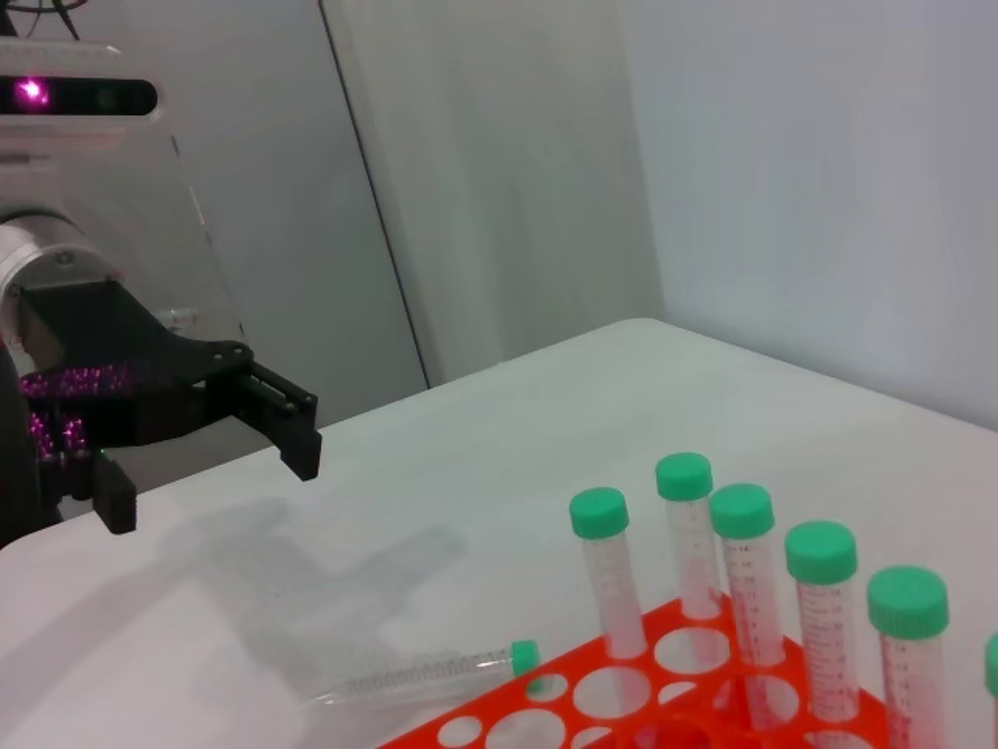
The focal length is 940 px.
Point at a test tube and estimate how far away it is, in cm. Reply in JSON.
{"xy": [822, 560], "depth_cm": 27.0}
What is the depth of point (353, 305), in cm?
225.1
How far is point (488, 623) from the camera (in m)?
0.533
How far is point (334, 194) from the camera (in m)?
2.171
